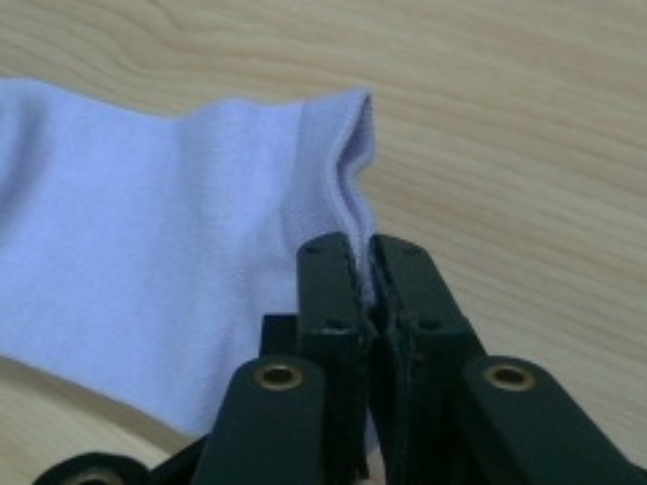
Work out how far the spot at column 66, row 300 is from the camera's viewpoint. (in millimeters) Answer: about 167mm
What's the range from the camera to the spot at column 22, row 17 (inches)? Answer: about 10.3in
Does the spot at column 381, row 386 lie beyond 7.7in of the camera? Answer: no
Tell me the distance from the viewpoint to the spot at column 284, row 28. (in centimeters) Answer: about 24.0cm
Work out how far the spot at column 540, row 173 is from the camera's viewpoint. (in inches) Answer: about 7.5in
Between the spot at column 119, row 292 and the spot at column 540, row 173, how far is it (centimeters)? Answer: about 13.6cm
